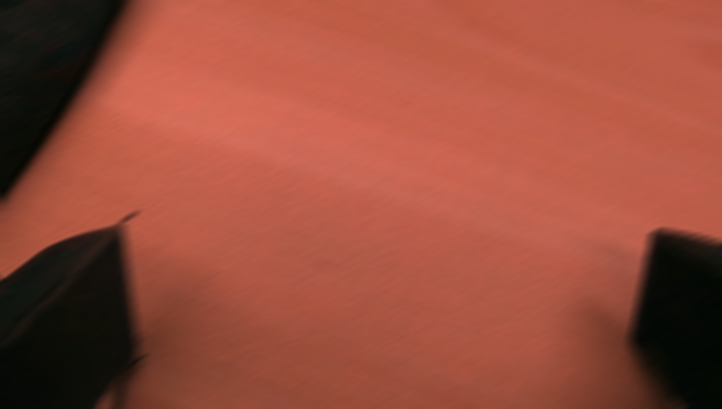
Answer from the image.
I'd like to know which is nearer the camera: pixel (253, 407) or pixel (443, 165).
pixel (253, 407)
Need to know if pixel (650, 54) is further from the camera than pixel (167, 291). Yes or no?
yes
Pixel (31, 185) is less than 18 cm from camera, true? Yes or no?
yes
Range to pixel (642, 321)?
10.0 cm
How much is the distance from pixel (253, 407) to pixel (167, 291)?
3.0 cm
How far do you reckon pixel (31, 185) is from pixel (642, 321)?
13.1 cm
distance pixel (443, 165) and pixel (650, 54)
6.8 cm
